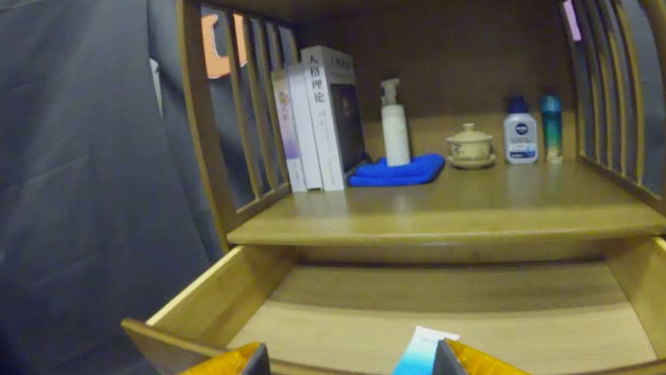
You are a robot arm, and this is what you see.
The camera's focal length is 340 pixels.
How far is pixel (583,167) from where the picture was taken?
46.8 centimetres
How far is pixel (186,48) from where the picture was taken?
35.8 centimetres
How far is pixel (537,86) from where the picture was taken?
52.9 centimetres
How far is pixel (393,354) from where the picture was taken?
28.9 centimetres
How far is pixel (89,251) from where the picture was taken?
85.4 centimetres
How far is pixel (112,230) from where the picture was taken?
93.8 centimetres
